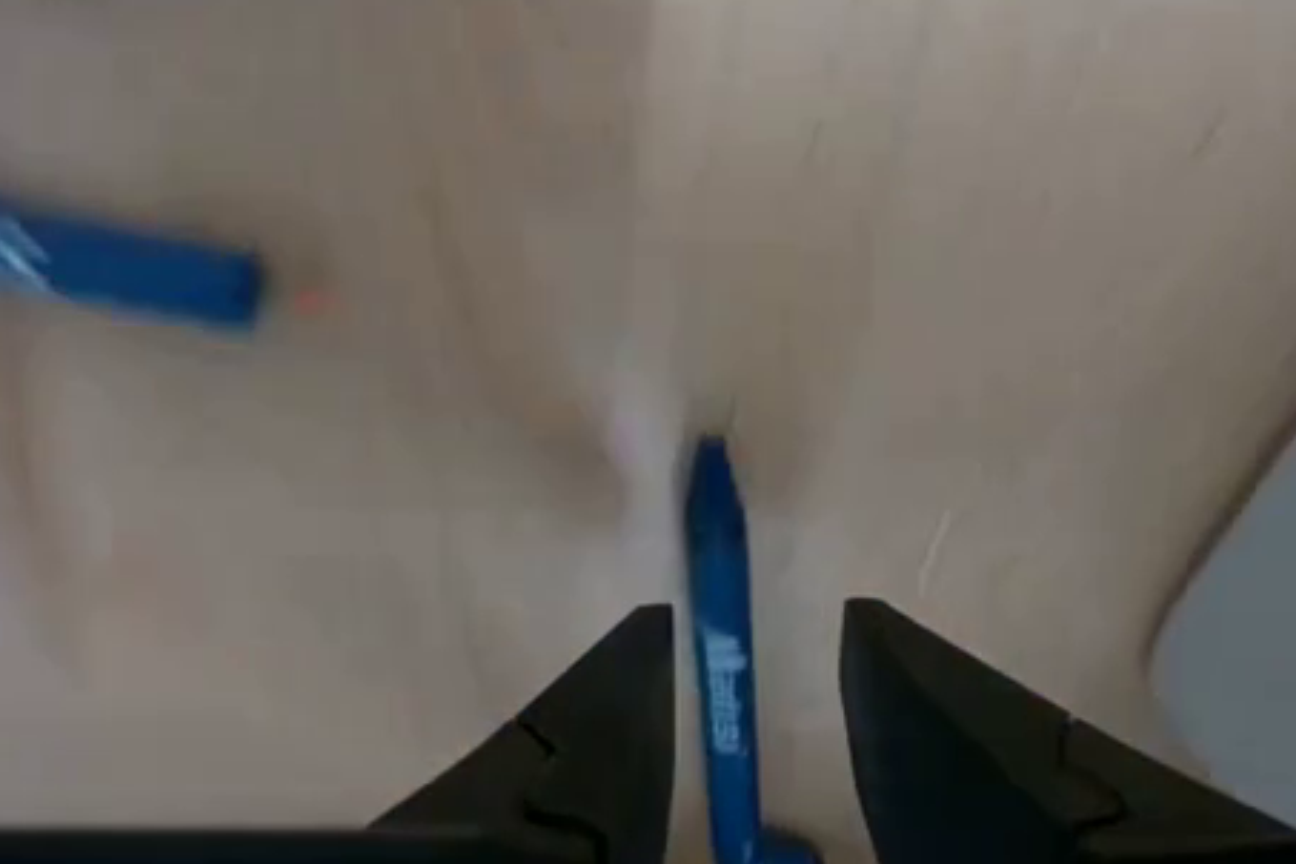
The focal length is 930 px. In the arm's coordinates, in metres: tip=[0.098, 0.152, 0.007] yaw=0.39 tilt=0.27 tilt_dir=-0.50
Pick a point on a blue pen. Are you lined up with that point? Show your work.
Blue pen: pixel (728, 662)
Going straight down, the gripper lands at: (731, 569)
Gap right in the image ≈ 0.000 m
Gap up in the image ≈ -0.015 m
Image right, in the arm's axes = (cos(yaw), sin(yaw)) = (cos(0.39), sin(0.39)) = (0.925, 0.380)
Image up, in the arm's axes = (-sin(yaw), cos(yaw)) = (-0.380, 0.925)
Move = gap right × image right + gap up × image up = 0.000 × (0.925, 0.380) + (-0.015) × (-0.380, 0.925) = (0.006, -0.014) m
Target = tip + move = (0.098, 0.152) + (0.006, -0.014) = (0.104, 0.138) m
Distance to move = √(0.006² + (-0.014)²) = 0.015 m
Lined up (within 0.02 m)? 0.015 < 0.02, so yes
